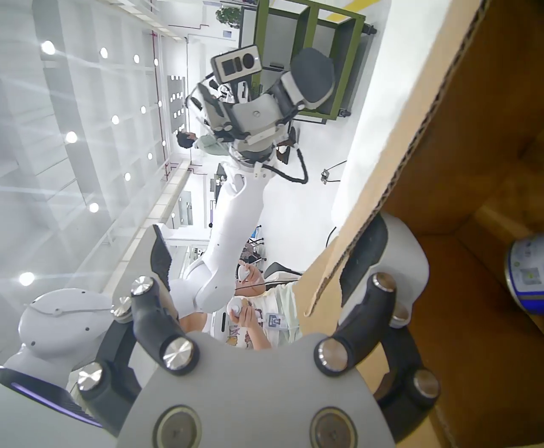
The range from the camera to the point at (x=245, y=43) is 144 centimetres.
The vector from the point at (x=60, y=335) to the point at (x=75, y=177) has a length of 519 centimetres.
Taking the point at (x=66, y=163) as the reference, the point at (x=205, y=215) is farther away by 227 centimetres.
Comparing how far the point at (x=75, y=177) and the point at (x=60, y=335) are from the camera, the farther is the point at (x=75, y=177).
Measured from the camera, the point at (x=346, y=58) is 131 centimetres away.
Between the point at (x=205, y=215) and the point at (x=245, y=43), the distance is 502 centimetres.
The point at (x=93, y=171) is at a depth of 433 centimetres.
